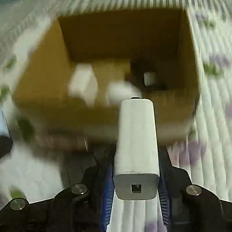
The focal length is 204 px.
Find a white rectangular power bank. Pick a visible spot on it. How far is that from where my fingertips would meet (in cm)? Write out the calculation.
Where the fingertips would meet: pixel (137, 153), depth ≈ 12.9 cm
White rectangular power bank: pixel (136, 140), depth ≈ 10.6 cm
Ahead = object depth - fingertip depth = 10.6 - 12.9 = -2.3 cm
Right of the fingertips ≈ -0.1 cm
Down from the fingertips ≈ -1.4 cm
Distance = √(ahead² + right² + down²) = √((-2.3)² + (-0.1)² + (-1.4)²) = 2.7 cm
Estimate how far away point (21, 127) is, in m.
0.289
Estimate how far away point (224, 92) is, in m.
0.308
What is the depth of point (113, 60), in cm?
38.1
